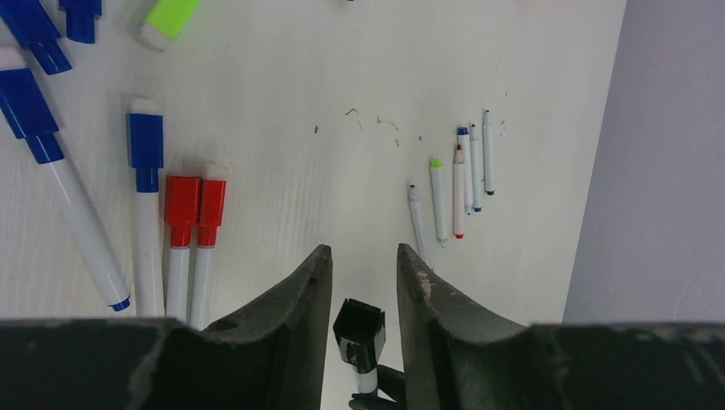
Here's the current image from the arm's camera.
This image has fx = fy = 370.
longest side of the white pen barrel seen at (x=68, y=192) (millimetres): 67
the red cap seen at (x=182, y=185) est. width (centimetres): 1.5
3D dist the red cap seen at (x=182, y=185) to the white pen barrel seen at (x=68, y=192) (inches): 1.7
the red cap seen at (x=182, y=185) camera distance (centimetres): 17.2
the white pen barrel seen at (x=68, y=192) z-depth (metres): 0.152
